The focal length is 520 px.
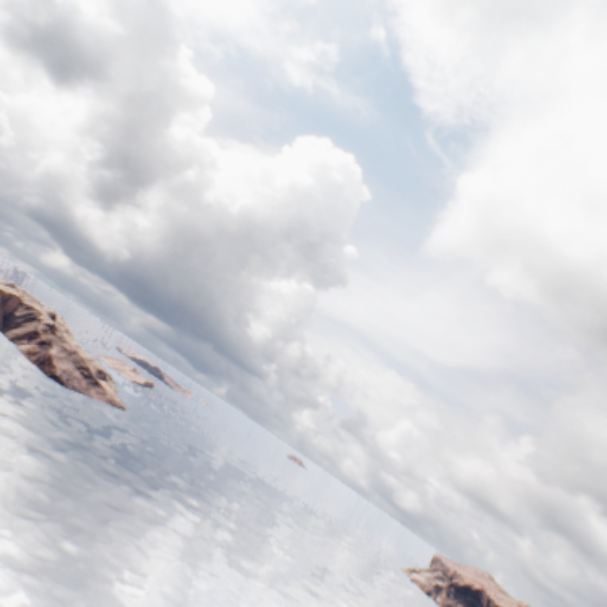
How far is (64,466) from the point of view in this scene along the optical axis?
3159 inches

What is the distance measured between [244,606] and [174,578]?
11945 millimetres

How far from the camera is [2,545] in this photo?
168 feet

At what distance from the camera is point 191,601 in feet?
215

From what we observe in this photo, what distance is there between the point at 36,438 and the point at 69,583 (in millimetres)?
36684

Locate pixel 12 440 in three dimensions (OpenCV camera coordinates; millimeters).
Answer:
(-40312, 18244, 76575)

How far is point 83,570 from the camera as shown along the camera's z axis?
56.5m

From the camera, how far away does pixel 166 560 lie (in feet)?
236

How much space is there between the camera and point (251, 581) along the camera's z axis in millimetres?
85159

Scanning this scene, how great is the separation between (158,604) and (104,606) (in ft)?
27.9

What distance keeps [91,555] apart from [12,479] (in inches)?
555

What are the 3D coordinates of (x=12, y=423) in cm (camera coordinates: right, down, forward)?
(-4368, 1733, 8270)

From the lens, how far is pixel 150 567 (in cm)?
6711

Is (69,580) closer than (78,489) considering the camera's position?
Yes

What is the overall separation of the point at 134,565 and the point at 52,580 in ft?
48.2

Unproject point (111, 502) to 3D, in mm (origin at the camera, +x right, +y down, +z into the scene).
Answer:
(-27133, 27504, 78976)

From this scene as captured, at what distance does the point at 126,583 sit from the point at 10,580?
1495 centimetres

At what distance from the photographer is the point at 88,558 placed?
2333 inches

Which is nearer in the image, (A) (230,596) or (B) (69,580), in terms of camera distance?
(B) (69,580)

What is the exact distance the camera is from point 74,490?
74072mm
